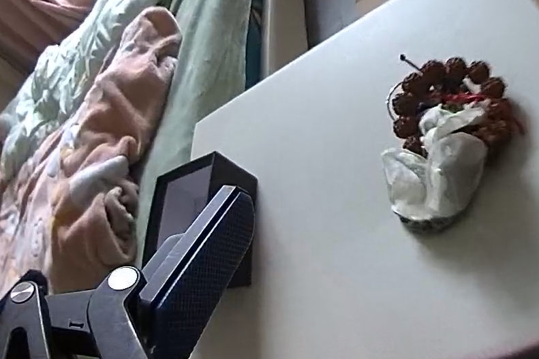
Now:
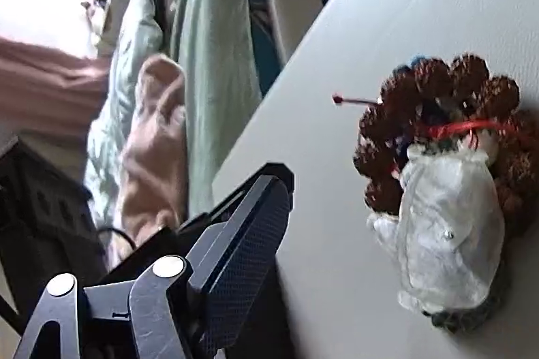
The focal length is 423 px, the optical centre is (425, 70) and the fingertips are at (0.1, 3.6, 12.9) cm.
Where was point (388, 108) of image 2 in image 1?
[424, 77]
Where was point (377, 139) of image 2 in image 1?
[412, 92]
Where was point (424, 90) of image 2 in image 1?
[450, 73]
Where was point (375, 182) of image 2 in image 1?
[404, 117]
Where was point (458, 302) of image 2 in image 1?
[438, 212]
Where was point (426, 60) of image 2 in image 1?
[455, 58]
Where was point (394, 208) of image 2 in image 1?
[413, 136]
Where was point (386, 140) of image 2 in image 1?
[417, 95]
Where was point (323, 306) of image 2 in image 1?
[299, 219]
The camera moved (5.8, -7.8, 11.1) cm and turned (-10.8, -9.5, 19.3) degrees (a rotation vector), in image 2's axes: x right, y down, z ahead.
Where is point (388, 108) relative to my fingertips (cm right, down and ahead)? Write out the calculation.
Same point in image 1: (424, 77)
Lens distortion: small
Corrected for the turn = (424, 77) rotated by (10.8, 9.5, -19.3) degrees = (483, -15)
Parallax in y = -15 − 108 = -123 px
Pixels from centre = -15 − 70 = -85 px
Depth = (focal length × move down − pixels from centre × move ahead) / parallax = (423 × (-7.8) − (-85) × 11.1) / (-123) = (-3299.4 − (-943.5)) / (-123) = -2355.9 / (-123) = 19.2 cm
Right of the camera = (x − centre x) × depth / focal length = (388 − 425) × 19.2 / 423 = -1.7 cm
Down from the camera = (y − centre y) × depth / focal length = (108 − 70) × 19.2 / 423 = 1.7 cm
From the fingertips = (right, down, depth) − fingertips = (-1.7, 1.7, 19.2) − (0.1, 3.6, 12.9) = (-1.8, -1.9, 6.3) cm
Between the fingers? no
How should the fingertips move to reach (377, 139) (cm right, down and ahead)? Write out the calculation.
Same point in image 1: (412, 92)
Lens distortion: small
Corrected for the turn = (412, 92) rotated by (10.8, 9.5, -19.3) degrees = (476, 4)
Parallax in y = 4 − 139 = -135 px
Pixels from centre = 4 − 70 = -66 px
Depth = (focal length × move down − pixels from centre × move ahead) / parallax = (423 × (-7.8) − (-66) × 11.1) / (-135) = (-3299.4 − (-732.6)) / (-135) = -2566.8 / (-135) = 19.0 cm
Right of the camera = (x − centre x) × depth / focal length = (377 − 425) × 19.0 / 423 = -2.2 cm
Down from the camera = (y − centre y) × depth / focal length = (139 − 70) × 19.0 / 423 = 3.1 cm
From the fingertips = (right, down, depth) − fingertips = (-2.2, 3.1, 19.0) − (0.1, 3.6, 12.9) = (-2.3, -0.5, 6.1) cm
Between the fingers? no
